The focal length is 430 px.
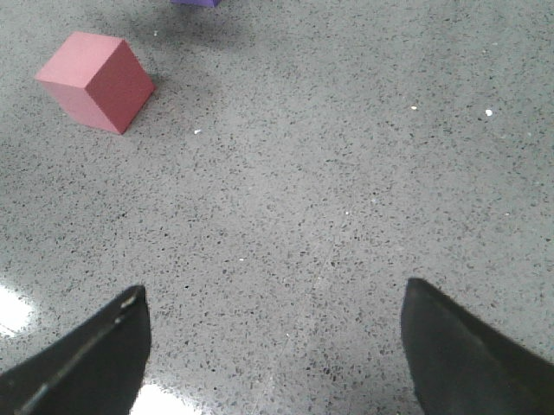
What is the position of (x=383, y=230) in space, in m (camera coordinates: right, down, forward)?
(0.074, 0.022, 0.290)

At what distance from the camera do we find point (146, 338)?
108mm

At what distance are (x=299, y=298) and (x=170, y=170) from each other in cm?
15.7

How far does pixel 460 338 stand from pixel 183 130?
32.7cm

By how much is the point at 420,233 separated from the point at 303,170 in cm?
9.8

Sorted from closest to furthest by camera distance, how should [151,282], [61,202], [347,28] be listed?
[151,282], [61,202], [347,28]

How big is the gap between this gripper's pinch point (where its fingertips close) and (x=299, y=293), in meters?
0.17

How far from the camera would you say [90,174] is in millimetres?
373

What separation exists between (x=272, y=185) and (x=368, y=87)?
119 mm

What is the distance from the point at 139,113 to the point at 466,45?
0.29m

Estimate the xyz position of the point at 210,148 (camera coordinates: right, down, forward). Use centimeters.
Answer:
(-5.4, -4.2, 36.0)

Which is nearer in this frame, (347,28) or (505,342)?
(505,342)

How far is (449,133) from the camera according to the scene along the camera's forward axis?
1.045 feet

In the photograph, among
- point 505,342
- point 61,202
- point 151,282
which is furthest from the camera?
point 61,202

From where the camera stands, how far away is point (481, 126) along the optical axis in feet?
1.04

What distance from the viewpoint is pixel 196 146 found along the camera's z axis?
36.4 centimetres

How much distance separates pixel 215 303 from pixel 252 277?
30mm

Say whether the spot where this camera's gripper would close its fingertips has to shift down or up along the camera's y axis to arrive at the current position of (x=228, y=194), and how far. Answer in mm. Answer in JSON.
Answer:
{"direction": "up", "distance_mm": 35}

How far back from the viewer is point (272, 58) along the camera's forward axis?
400 mm

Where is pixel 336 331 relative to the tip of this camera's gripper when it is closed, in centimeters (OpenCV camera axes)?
(3.5, 5.1, 14.6)

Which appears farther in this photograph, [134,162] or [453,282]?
[134,162]

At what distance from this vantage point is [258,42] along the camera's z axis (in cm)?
41.5

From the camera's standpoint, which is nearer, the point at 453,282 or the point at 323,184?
the point at 453,282

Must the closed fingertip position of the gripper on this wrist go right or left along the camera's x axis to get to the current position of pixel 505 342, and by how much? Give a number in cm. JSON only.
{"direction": "right", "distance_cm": 4.1}

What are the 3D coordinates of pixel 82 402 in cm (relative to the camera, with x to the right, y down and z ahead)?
(-3.4, 3.6, 7.6)

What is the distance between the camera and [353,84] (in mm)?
363

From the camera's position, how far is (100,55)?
357 millimetres
